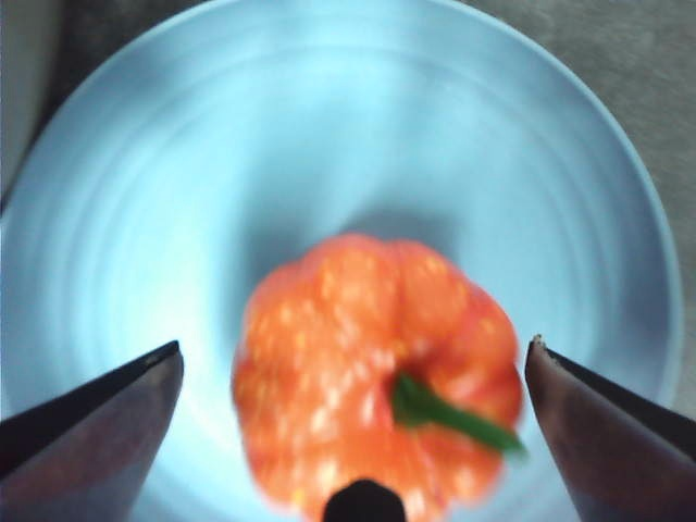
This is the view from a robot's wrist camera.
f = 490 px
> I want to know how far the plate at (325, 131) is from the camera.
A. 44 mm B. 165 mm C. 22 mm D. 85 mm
B
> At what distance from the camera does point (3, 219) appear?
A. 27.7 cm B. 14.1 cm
B
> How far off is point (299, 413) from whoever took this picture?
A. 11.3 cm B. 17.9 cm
A
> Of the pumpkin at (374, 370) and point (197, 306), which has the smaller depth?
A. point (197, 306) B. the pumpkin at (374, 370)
B
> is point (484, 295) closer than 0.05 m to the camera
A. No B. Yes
A
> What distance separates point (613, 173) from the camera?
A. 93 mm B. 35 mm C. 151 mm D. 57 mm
C
